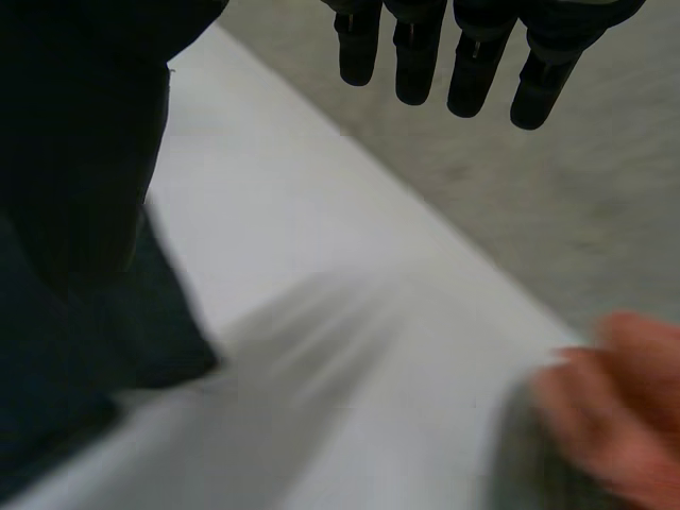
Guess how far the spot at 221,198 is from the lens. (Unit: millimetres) About 388mm
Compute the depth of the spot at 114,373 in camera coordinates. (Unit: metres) About 0.226m
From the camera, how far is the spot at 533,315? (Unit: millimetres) About 589mm
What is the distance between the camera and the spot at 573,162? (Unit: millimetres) About 552mm
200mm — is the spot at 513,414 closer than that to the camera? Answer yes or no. No
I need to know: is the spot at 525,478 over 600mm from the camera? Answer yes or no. No
